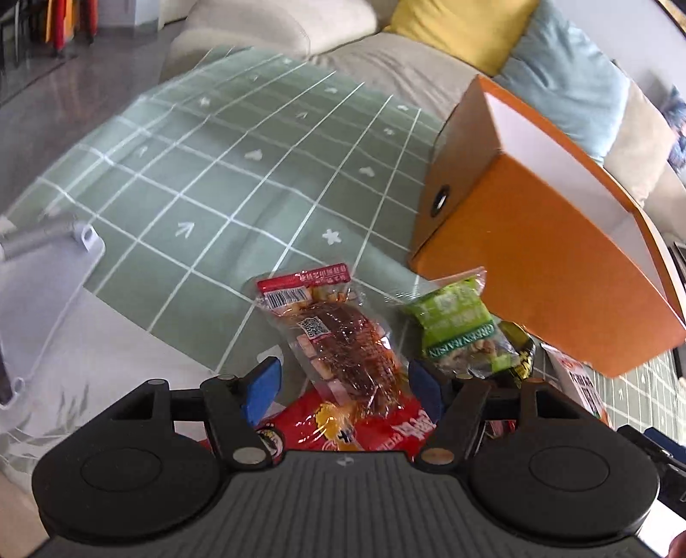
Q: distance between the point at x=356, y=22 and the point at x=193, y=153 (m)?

Around 0.712 m.

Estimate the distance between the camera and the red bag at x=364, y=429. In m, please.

Around 0.142 m.

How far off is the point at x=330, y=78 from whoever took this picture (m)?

Around 0.386 m.

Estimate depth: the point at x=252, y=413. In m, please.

Around 0.099 m.

